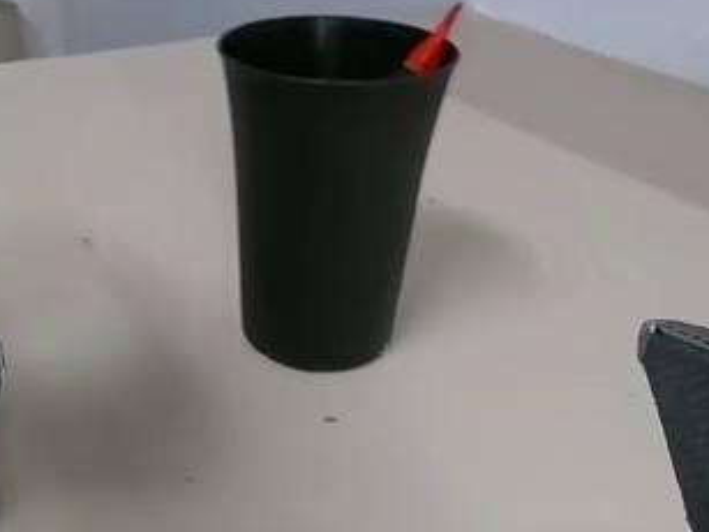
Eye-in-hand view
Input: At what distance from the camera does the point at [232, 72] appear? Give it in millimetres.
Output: 295 millimetres
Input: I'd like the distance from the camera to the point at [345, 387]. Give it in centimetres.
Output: 32.3 centimetres
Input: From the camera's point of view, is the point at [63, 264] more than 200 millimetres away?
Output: Yes
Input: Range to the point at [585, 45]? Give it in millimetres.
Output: 751 millimetres
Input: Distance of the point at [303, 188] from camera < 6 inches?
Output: No
